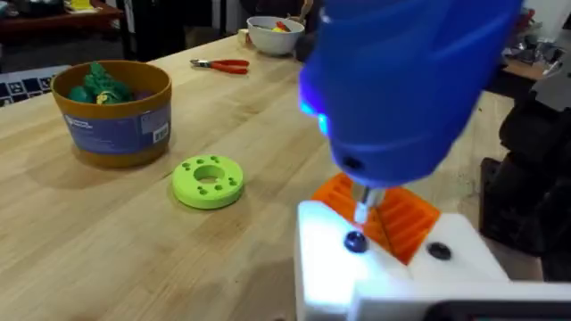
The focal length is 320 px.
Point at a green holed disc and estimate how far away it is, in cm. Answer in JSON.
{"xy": [207, 175], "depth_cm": 42.4}
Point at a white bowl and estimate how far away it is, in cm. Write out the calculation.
Location: (274, 43)
Edges: (250, 35), (300, 35)
Span in the image = 300 − 250 = 50 px
True span ≈ 12.8 cm
Depth = focal length × true span ÷ span in the image = 320 × 12.8 ÷ 50 = 81.9 cm
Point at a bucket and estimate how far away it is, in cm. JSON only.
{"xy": [119, 132], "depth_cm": 38.5}
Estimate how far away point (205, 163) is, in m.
0.423
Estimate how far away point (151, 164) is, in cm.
44.1
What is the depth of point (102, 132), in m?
0.380
